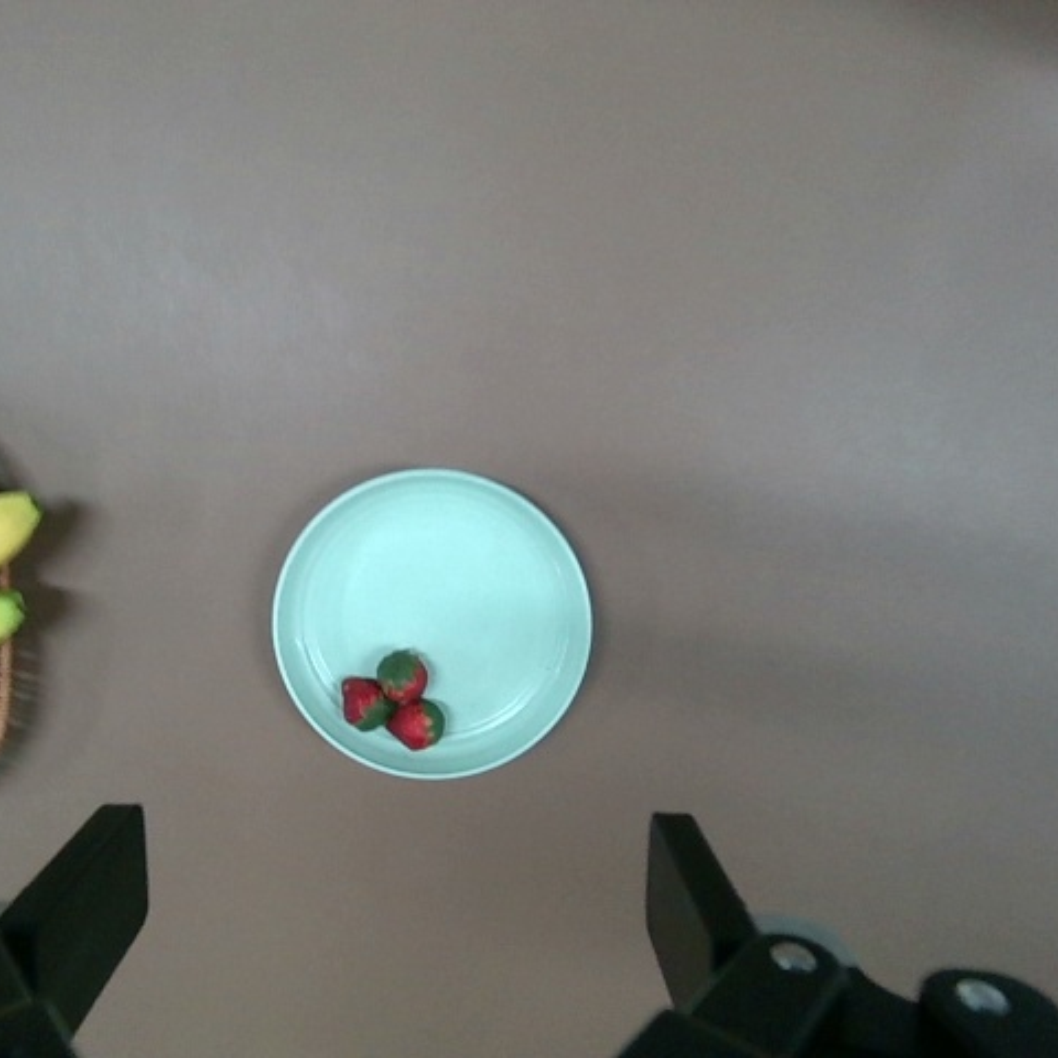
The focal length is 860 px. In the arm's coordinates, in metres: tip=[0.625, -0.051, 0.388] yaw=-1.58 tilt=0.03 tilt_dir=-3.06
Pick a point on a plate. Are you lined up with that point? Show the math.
Plate: pixel (468, 563)
Going straight down, the gripper lands at: (434, 562)
Gap right in the image ≈ 0.021 m
Gap up in the image ≈ -0.001 m
Image right, in the arm's axes = (cos(yaw), sin(yaw)) = (cos(-1.58), sin(-1.58)) = (-0.009, -1.000)
Image up, in the arm's axes = (-sin(yaw), cos(yaw)) = (1.000, -0.009)
Move = gap right × image right + gap up × image up = 0.021 × (-0.009, -1.000) + (-0.001) × (1.000, -0.009) = (-0.001, -0.021) m
New position = tip + move = (0.625, -0.051) + (-0.001, -0.021) = (0.624, -0.072) m
Length of the move = √((-0.001)² + (-0.021)²) = 0.021 m
Lined up (within 0.02 m)? 0.021 ≥ 0.02, so no
